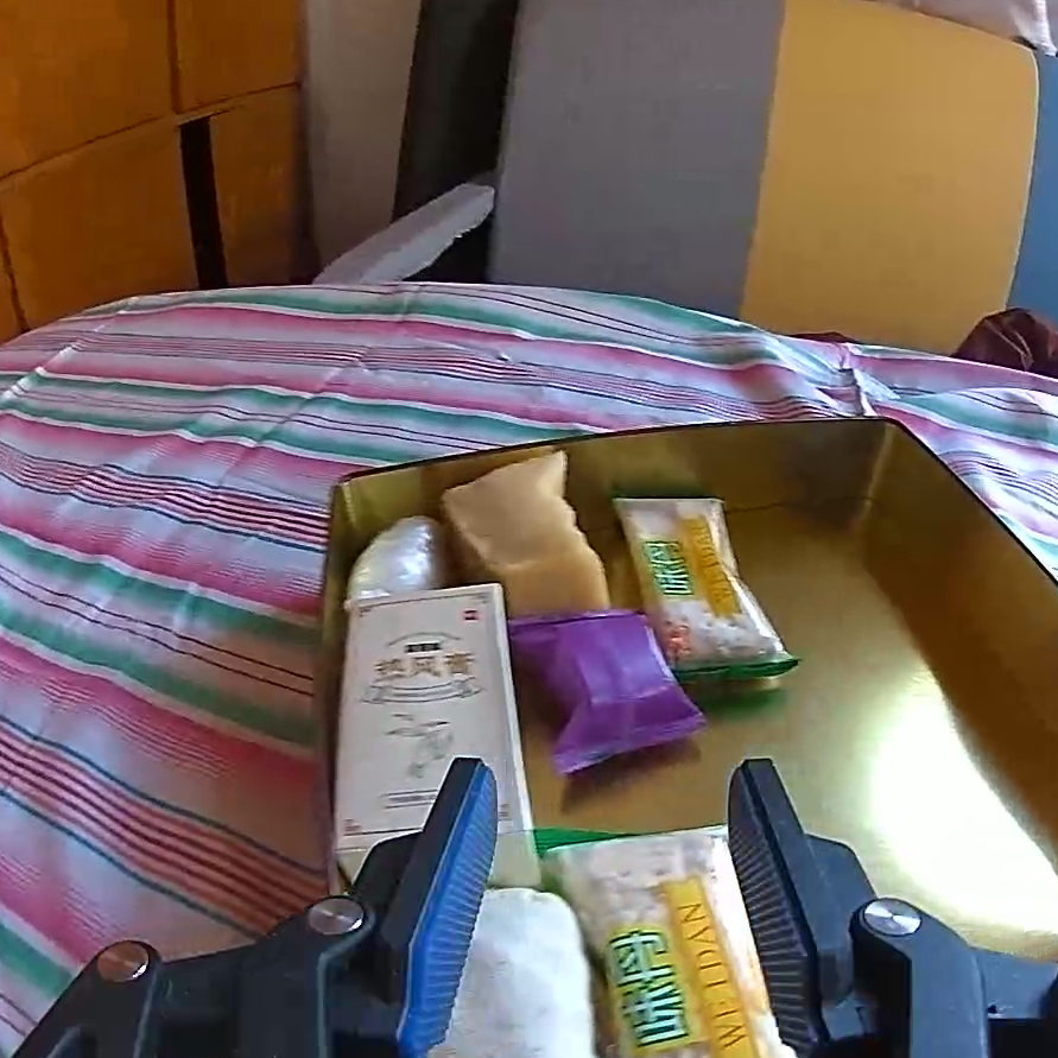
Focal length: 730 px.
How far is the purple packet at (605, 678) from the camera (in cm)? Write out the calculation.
Physical size ≈ 5.2 cm
Edges: (585, 613), (630, 754)
Size in the image = √((630 - 585)² + (754 - 613)²) = 148 px
Depth = focal length · physical size / size in the image = 730 · 5.2 / 148 = 25.6 cm
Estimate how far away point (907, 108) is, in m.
0.78
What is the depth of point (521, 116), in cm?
89.0
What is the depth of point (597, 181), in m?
0.92
